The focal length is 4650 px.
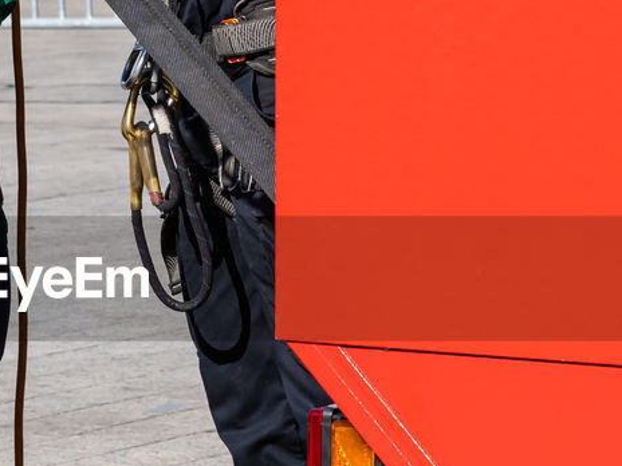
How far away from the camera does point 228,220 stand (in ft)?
26.0

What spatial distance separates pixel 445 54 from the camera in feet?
16.5

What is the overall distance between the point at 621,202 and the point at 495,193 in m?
0.18

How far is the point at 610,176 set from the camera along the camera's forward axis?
16.1 feet

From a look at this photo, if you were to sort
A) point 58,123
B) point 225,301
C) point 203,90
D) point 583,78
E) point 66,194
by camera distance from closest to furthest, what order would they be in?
point 583,78
point 203,90
point 225,301
point 66,194
point 58,123

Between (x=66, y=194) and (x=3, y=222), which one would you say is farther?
(x=66, y=194)

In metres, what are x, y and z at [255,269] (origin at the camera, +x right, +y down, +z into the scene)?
(-0.09, 0.06, 7.84)

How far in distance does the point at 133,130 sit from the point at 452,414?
2.84 meters

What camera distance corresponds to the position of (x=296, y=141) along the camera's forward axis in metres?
5.28

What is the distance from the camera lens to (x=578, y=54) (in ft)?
16.1

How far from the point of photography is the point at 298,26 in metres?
5.24

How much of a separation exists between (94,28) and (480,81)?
27014mm

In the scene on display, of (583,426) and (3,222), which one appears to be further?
(3,222)

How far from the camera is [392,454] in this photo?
17.2 ft

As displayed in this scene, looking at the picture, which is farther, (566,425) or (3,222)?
(3,222)

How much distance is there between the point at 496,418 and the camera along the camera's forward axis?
5118mm

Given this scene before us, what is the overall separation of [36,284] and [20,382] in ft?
26.4

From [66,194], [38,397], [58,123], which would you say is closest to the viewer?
[38,397]

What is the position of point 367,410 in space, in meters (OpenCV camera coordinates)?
(0.06, 0.20, 5.26)

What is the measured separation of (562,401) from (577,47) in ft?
1.33

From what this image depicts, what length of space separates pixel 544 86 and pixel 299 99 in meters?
0.42

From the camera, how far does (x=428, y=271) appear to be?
5.14 meters

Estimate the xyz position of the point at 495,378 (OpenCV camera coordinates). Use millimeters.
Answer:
(202, 160, 5107)
